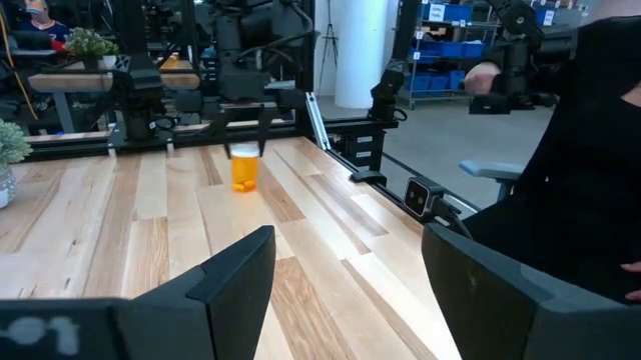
### gap between jaw tips and the pill bottle located at (245, 153)? No need to be exact. Write numbers in words.
Four hundred thirty-three millimetres

